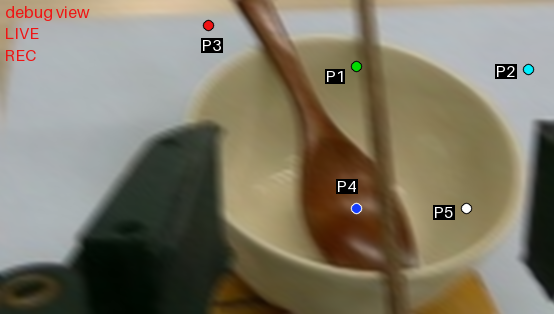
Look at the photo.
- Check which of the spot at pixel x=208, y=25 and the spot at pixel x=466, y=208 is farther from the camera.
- the spot at pixel x=208, y=25
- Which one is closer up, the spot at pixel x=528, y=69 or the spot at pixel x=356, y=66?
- the spot at pixel x=356, y=66
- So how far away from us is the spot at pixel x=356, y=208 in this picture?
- 24.3 cm
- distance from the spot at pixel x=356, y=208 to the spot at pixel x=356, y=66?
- 6.6 cm
